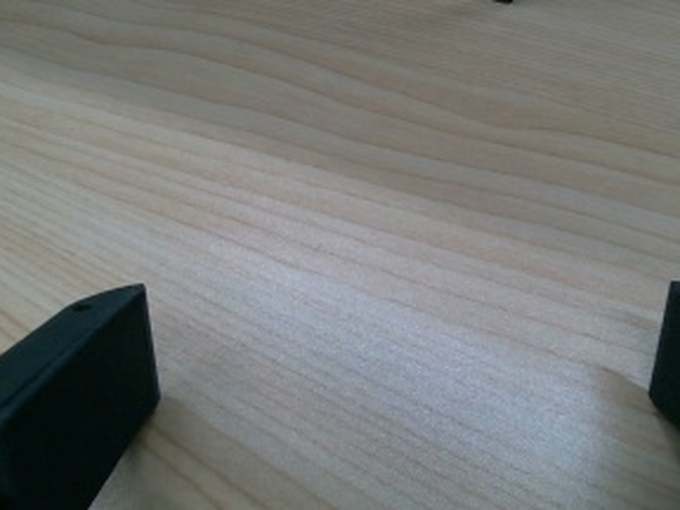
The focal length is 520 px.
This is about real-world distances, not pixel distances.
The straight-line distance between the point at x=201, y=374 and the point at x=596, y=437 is 9.9 cm.
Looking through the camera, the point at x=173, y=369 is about 13.2 cm away.
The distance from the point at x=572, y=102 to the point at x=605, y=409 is 12.9 cm.
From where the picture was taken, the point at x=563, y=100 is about 20.4 cm away.
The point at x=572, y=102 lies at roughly 20.3 cm from the camera.
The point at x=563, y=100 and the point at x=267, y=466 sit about 17.6 cm from each other.
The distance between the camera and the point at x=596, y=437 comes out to 12.2 cm.
